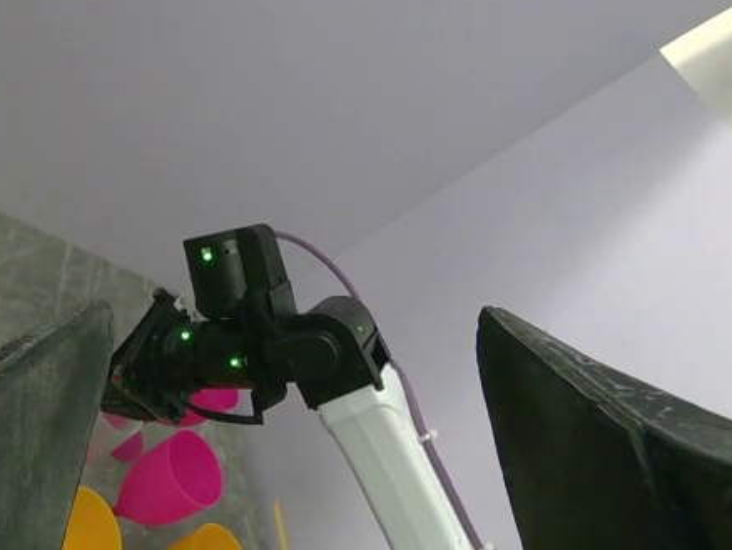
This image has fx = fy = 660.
| the point at (283, 157) depth (inches) | 37.1 |
| direct distance the point at (467, 183)–the point at (162, 303) (inches) | 26.3 |
| nearer of the point at (340, 335) and the point at (513, 269) | point at (340, 335) |
| the point at (340, 335)–the point at (376, 156) distance (inches) | 23.0 |
| the point at (467, 183) depth value (inches) | 43.5 |
| the point at (376, 156) compared to the point at (162, 303), nearer | point at (162, 303) |
